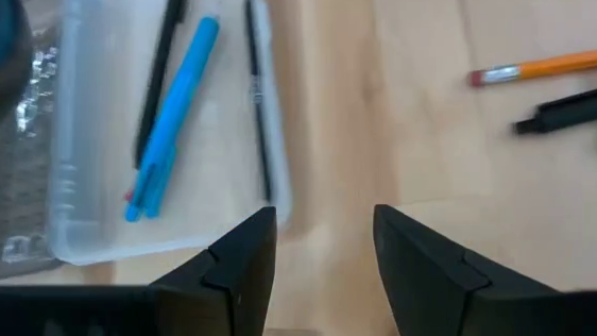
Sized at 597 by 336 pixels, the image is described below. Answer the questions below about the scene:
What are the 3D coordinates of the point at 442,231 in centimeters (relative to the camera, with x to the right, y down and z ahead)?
(6.8, 3.0, 16.3)

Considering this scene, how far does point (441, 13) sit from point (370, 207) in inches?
4.45

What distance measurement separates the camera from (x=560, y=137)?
0.157 m

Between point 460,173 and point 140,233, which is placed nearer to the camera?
point 460,173

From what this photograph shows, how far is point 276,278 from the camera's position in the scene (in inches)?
7.16

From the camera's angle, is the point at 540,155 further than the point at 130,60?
No

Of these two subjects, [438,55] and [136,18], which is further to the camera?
[136,18]

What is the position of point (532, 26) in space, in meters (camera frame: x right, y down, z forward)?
(0.117, -0.071, 0.170)

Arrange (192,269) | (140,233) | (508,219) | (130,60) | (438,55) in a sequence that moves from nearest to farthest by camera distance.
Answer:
(192,269)
(508,219)
(438,55)
(140,233)
(130,60)

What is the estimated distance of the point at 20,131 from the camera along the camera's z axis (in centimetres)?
26.2

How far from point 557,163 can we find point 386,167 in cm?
7.5

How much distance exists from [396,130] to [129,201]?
158 millimetres

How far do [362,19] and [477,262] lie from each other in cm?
16.8

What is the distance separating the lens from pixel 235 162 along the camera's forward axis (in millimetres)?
203

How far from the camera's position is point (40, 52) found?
0.902 feet

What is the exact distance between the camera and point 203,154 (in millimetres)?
210

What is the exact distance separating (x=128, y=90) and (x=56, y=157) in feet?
0.216

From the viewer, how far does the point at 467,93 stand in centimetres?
17.3

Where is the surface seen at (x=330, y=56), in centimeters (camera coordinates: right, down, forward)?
(1.9, -6.5, 20.0)

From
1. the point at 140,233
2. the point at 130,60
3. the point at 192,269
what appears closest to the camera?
the point at 192,269

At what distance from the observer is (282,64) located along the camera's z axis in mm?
209

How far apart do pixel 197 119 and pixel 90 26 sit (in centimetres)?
10.6

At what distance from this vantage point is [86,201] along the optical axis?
0.665 feet
